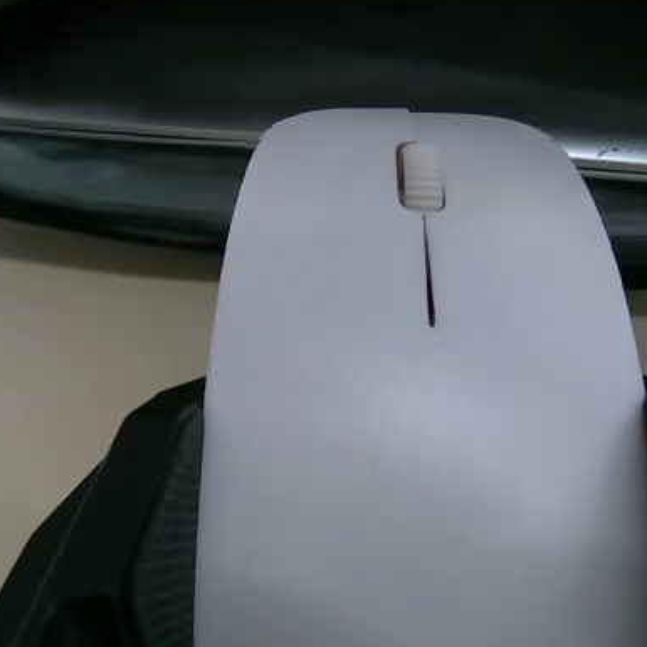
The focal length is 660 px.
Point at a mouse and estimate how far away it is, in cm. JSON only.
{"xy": [429, 545], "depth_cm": 7.2}
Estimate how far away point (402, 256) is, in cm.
9.0
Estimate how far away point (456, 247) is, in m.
0.092
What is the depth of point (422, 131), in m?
0.109
